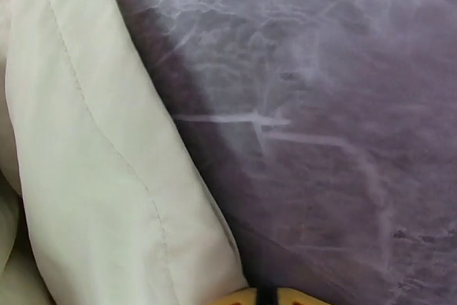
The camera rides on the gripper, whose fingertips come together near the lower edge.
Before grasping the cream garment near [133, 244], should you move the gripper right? Nope.
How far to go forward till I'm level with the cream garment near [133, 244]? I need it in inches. Roughly 0.3 in.
